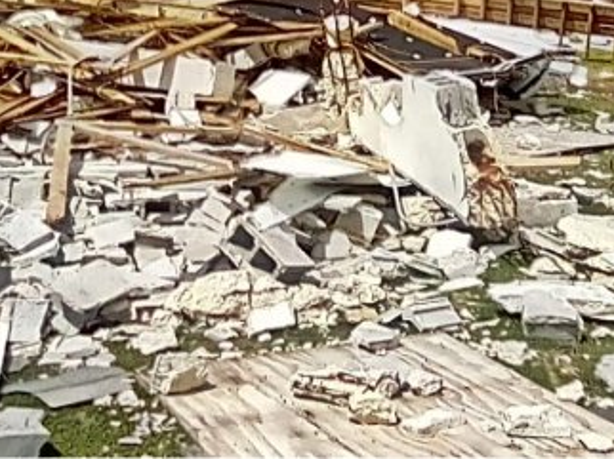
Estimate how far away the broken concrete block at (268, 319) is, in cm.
416.2
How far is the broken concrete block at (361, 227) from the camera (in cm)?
523.4
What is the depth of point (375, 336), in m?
3.971
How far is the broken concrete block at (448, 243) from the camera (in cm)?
504.7
